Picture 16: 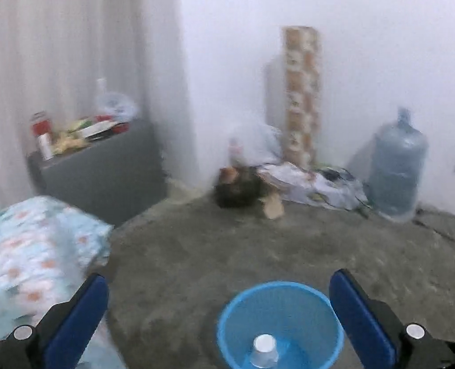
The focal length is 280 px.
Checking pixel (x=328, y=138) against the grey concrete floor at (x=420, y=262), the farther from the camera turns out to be pixel (x=328, y=138).
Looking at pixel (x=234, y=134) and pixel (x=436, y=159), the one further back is pixel (x=234, y=134).
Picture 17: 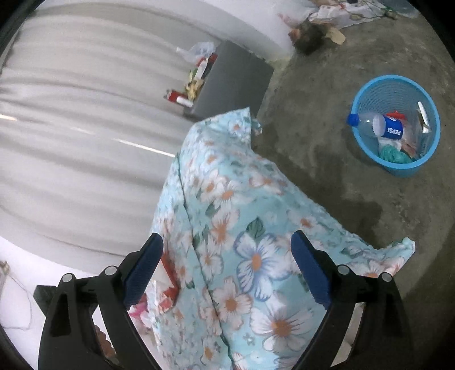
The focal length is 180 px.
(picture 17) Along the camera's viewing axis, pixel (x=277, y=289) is 0.130 m out.
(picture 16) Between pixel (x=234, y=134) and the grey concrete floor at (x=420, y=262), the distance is 1.109 m.
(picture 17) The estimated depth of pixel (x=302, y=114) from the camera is 0.732 m.
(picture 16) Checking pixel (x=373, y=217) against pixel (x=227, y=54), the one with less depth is pixel (x=373, y=217).
